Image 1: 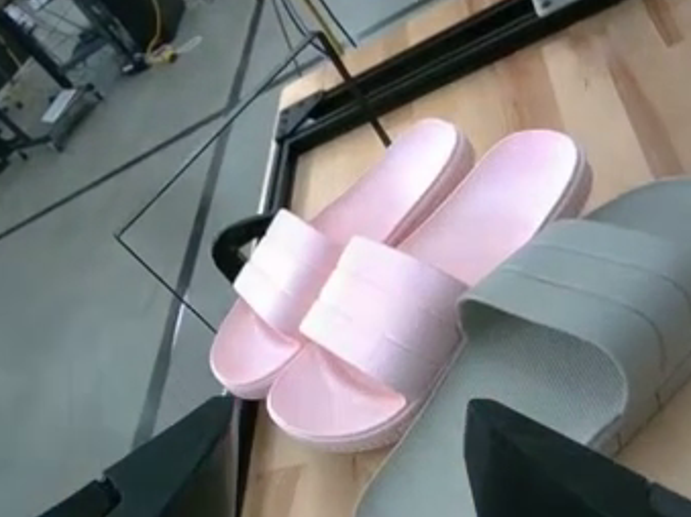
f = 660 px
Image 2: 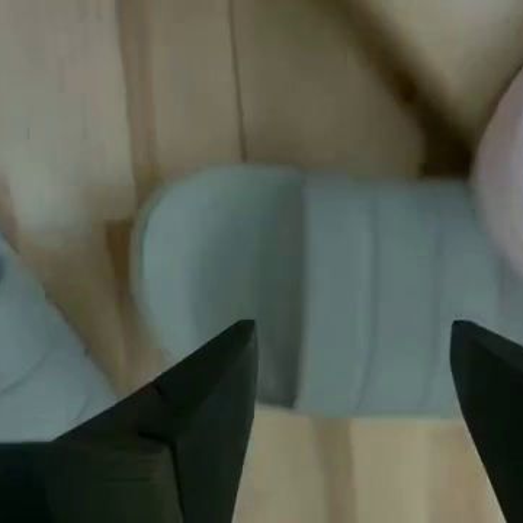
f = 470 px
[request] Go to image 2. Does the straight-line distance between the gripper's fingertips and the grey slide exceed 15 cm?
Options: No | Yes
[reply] No
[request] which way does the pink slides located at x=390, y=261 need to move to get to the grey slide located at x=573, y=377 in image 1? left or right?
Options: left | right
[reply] right
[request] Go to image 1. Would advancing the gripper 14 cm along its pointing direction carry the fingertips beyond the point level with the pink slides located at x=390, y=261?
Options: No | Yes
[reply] No
